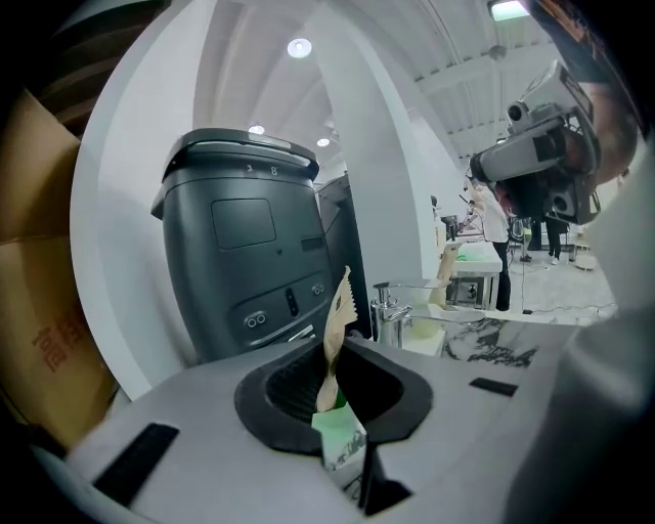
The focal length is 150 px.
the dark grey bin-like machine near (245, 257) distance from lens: 14.6 in.
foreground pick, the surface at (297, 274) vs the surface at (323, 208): The surface at (297, 274).
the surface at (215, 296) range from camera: 12.6 in.
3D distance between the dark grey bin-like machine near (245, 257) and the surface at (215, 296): 4.8 in.
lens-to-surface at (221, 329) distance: 12.7 in.
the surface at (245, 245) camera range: 14.6 in.
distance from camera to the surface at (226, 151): 12.3 in.
